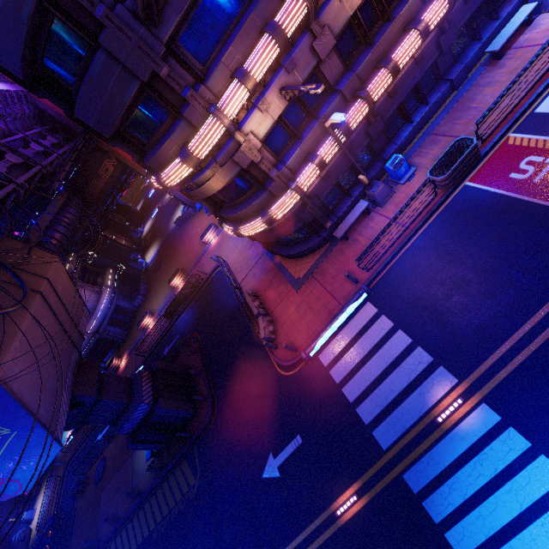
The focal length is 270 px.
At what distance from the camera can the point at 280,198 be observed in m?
13.6

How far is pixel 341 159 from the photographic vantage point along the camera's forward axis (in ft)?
47.0

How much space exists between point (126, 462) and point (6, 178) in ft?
71.5

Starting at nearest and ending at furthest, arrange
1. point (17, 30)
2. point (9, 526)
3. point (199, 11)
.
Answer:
point (17, 30) → point (199, 11) → point (9, 526)

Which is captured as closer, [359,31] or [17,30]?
[17,30]

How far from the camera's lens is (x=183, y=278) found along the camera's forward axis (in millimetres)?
29969

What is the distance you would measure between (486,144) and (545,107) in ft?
7.49

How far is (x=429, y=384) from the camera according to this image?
1023 centimetres

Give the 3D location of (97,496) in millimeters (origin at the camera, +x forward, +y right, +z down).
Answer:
(23156, -14943, 18706)

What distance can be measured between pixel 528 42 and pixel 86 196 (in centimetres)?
3946

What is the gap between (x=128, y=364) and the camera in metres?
30.5

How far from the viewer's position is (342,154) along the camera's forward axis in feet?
46.6

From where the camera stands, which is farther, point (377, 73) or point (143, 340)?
point (143, 340)

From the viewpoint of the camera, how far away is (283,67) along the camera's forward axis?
11.2 meters

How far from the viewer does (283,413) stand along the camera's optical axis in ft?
46.3

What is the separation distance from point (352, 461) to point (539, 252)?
34.0ft

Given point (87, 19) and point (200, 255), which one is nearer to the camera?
point (87, 19)

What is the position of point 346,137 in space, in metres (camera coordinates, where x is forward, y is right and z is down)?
(12.87, 3.40, -6.41)

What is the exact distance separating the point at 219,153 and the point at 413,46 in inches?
380

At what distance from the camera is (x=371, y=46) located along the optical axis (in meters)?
12.3

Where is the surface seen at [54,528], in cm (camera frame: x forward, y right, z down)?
(2420, -1940, 2243)

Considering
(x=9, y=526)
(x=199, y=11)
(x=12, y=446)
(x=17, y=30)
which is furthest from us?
(x=9, y=526)

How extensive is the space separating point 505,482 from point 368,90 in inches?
596
